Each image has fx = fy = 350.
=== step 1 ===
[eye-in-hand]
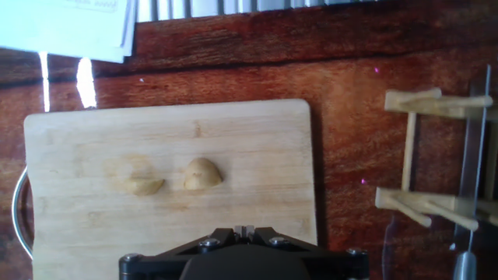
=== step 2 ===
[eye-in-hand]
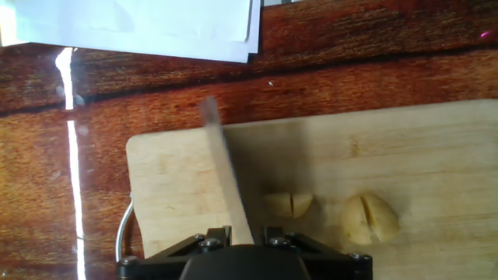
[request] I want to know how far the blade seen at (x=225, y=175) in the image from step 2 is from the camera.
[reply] As far as I can tell, the blade seen at (x=225, y=175) in the image from step 2 is 31.5 centimetres from the camera.
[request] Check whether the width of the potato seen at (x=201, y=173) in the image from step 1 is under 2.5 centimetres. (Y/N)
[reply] N
